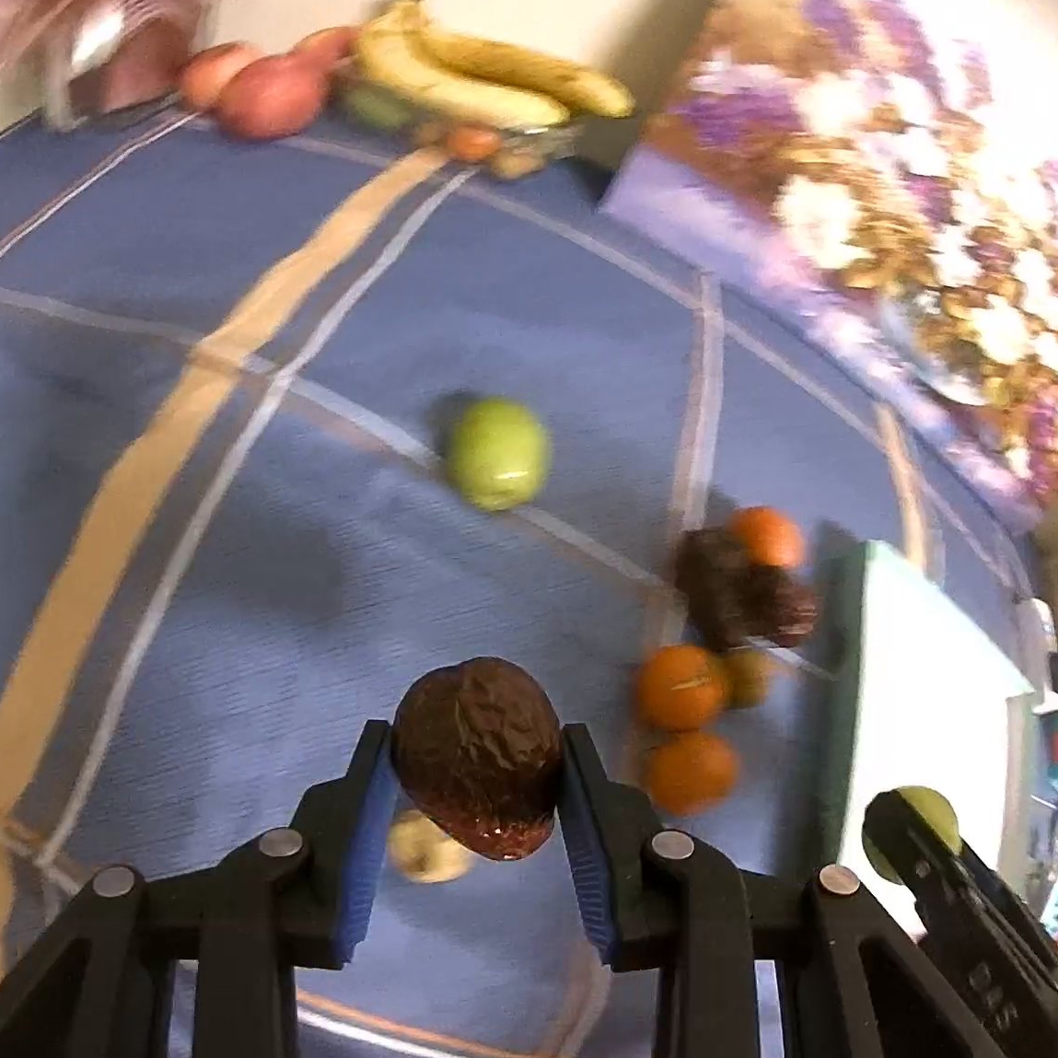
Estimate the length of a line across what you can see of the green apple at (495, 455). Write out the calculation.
Physical size ≈ 4.6 cm
Endpoints: (495, 396), (495, 512)
Size in pixels = 512 − 396 = 116 px
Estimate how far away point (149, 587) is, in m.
0.175
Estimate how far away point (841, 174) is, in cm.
25.6
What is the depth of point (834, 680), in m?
0.250
